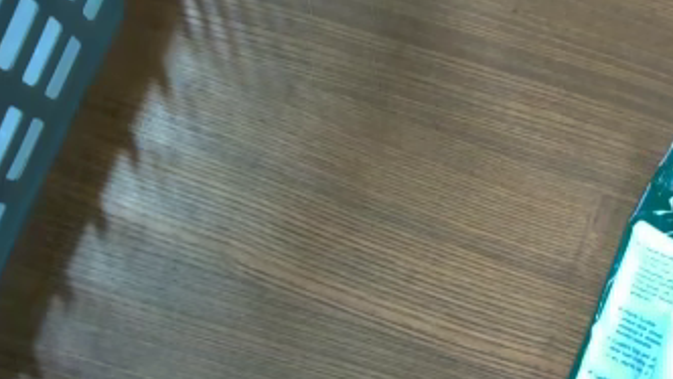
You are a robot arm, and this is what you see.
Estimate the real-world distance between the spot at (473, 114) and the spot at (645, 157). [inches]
Approximately 3.6 inches

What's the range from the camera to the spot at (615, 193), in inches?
Approximately 12.5 inches

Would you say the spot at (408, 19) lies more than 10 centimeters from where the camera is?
Yes

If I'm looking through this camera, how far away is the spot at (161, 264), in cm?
Approximately 32.6 centimeters

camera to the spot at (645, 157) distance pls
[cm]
Approximately 31.9 centimeters

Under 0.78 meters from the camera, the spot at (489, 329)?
Yes

